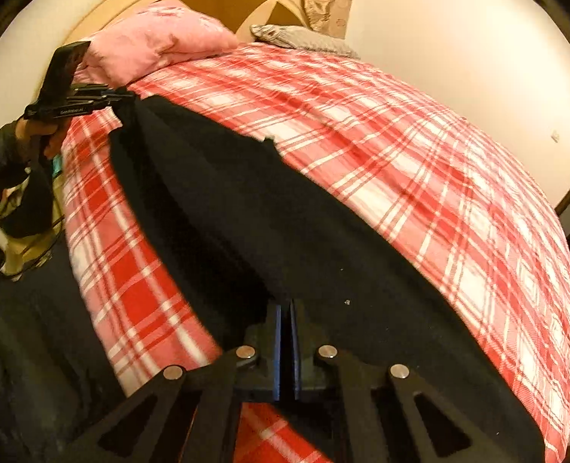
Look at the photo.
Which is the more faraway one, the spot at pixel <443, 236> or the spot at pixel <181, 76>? spot at pixel <181, 76>
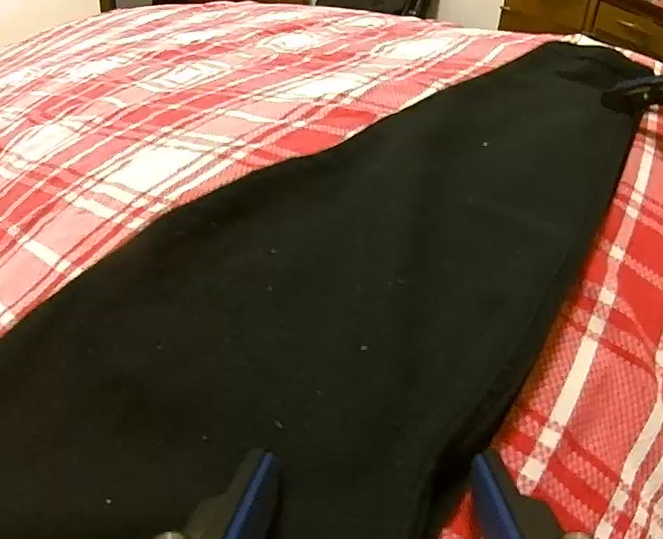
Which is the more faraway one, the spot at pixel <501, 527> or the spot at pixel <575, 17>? spot at pixel <575, 17>
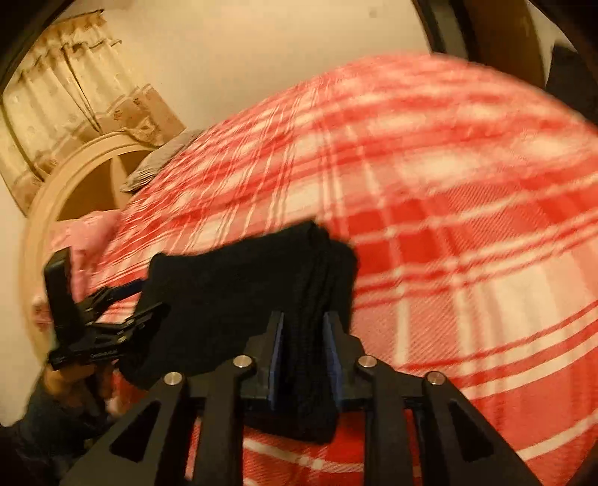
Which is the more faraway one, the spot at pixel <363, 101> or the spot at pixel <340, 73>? spot at pixel <340, 73>
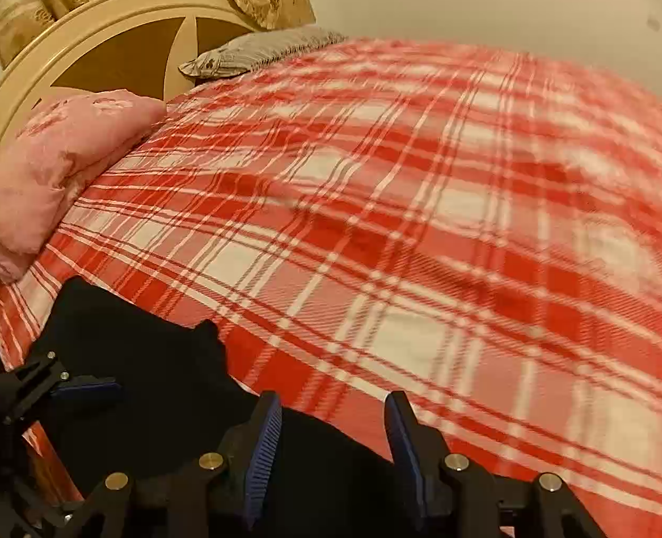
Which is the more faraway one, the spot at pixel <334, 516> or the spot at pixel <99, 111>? spot at pixel <99, 111>
